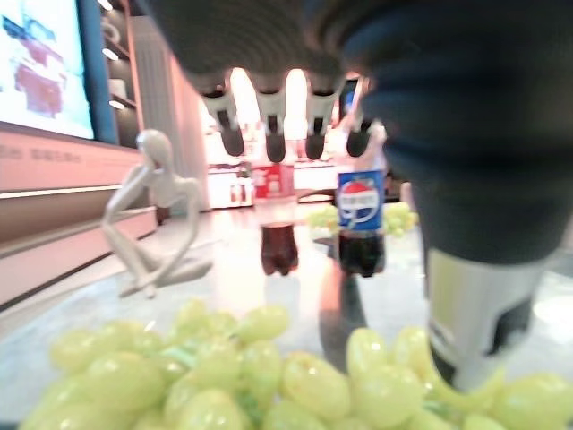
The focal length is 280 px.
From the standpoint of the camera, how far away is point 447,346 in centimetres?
6.7

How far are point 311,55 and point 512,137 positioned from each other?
59mm

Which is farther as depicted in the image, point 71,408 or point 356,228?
point 356,228

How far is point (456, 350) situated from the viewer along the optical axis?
0.065m

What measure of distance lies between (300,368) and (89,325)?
0.805ft

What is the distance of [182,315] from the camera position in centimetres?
17.9

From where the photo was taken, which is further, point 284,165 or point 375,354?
point 284,165

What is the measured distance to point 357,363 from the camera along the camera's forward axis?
119mm

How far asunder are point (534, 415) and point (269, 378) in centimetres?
9.5

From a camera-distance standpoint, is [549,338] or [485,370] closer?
[485,370]

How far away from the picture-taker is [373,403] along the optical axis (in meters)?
0.094

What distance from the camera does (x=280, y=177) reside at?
1.101ft

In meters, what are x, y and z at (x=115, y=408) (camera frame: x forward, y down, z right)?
(0.099, 0.063, -0.062)

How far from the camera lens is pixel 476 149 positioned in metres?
0.043

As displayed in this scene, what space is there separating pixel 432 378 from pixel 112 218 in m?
0.347

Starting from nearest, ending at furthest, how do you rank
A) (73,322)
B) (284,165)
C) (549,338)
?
(549,338) < (73,322) < (284,165)

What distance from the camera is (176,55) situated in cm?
8.0

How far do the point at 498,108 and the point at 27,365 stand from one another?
29.7 cm

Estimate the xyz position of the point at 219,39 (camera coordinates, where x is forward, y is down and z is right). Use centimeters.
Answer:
(7.4, -5.1, -1.9)

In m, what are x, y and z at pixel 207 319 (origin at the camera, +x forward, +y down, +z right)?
(0.171, 0.053, -0.051)

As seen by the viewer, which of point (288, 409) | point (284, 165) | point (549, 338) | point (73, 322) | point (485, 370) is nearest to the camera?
point (485, 370)

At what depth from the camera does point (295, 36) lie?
70 mm

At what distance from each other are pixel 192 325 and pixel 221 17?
15.0cm
